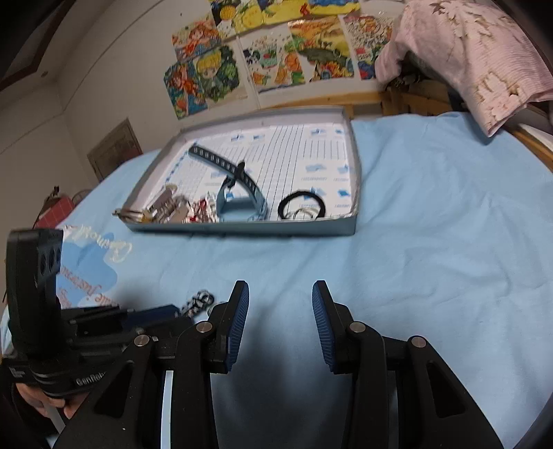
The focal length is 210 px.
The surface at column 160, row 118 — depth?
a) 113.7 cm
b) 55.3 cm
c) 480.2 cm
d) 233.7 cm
a
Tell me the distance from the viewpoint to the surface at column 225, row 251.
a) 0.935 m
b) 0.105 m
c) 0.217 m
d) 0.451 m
c
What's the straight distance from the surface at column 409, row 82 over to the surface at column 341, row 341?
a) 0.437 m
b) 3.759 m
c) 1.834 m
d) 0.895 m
d
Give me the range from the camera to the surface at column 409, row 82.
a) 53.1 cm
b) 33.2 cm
a
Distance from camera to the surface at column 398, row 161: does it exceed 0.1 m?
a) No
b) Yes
b
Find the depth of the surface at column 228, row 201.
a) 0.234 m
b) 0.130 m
a
